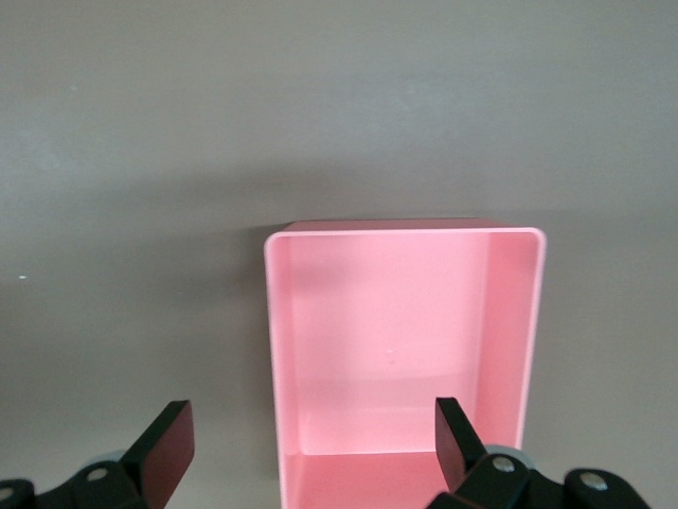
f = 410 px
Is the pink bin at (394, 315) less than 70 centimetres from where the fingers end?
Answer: Yes.
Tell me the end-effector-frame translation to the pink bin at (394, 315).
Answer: Right: 7.5 centimetres, down: 4.4 centimetres and forward: 30.4 centimetres.
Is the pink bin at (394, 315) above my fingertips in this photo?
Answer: Yes.
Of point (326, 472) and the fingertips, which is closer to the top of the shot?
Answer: The fingertips.
